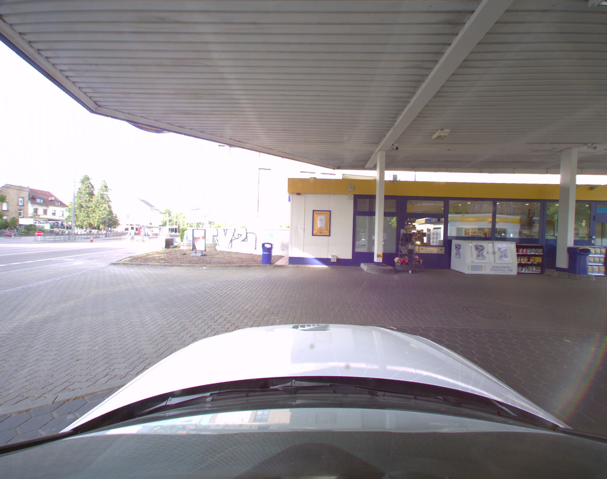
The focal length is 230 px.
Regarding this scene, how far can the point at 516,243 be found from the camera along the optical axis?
869 cm

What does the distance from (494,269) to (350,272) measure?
5258 mm

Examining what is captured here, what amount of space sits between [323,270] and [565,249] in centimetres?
872

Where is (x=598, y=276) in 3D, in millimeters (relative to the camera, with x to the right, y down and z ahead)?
(10583, 1391, 8274)

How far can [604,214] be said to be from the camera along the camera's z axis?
29.5ft

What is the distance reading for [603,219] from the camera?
898cm

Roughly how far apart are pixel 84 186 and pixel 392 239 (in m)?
85.4

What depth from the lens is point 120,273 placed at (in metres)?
8.99

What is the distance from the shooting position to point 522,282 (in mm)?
7005

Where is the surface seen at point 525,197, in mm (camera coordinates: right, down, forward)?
(8606, -1584, 8994)

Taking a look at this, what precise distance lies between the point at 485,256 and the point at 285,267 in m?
7.43

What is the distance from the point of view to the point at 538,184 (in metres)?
8.96

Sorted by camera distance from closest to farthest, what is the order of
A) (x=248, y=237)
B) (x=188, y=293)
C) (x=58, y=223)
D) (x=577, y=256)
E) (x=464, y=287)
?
(x=188, y=293)
(x=464, y=287)
(x=577, y=256)
(x=248, y=237)
(x=58, y=223)

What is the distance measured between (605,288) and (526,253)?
260 centimetres

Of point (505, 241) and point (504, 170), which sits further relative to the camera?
point (504, 170)

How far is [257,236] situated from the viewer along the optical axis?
1564 centimetres

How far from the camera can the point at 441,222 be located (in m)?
9.56

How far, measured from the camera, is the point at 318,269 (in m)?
8.61

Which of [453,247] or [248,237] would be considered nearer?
[453,247]

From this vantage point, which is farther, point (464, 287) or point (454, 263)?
point (454, 263)

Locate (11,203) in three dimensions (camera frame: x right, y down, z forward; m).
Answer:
(-75.82, -8.69, 58.06)

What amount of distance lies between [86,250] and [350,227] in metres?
22.2

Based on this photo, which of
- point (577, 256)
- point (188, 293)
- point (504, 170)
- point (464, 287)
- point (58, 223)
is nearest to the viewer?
point (188, 293)
